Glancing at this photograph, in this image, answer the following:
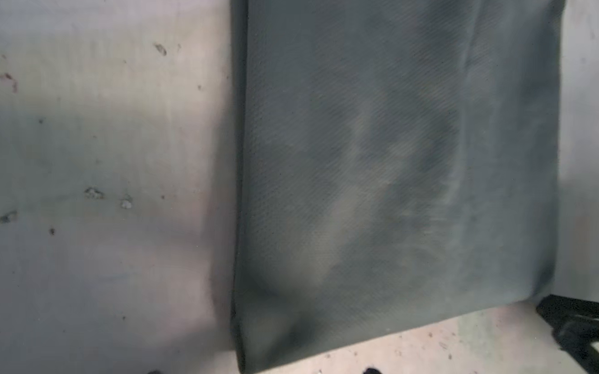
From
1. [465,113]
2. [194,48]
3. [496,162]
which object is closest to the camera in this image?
[194,48]

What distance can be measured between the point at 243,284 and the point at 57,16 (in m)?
0.10

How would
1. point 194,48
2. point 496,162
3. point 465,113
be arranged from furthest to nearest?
point 496,162 → point 465,113 → point 194,48

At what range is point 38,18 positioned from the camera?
0.260ft

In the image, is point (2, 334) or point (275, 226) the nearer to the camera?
point (2, 334)

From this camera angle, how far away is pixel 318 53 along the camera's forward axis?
0.396 ft

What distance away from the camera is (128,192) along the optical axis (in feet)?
0.29

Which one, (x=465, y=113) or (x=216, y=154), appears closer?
(x=216, y=154)

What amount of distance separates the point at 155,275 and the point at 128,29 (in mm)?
74

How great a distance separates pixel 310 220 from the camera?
11.5 cm

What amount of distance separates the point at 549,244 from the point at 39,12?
1.013 ft

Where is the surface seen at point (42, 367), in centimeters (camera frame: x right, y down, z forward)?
(-7.2, 4.7, 7.3)

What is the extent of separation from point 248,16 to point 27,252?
100 mm

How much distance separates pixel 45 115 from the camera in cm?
7.9

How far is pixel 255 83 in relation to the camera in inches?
4.32

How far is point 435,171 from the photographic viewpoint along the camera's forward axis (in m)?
0.15

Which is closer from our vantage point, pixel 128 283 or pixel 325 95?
pixel 128 283

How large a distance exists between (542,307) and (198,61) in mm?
269

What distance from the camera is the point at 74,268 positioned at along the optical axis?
80 millimetres

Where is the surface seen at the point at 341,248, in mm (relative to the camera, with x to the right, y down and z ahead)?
(16, 24, 123)

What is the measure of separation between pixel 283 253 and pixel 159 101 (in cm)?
6.5

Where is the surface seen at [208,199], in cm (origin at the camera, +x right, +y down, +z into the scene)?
(-3.3, 0.4, 10.4)

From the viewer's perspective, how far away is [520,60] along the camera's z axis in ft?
0.66
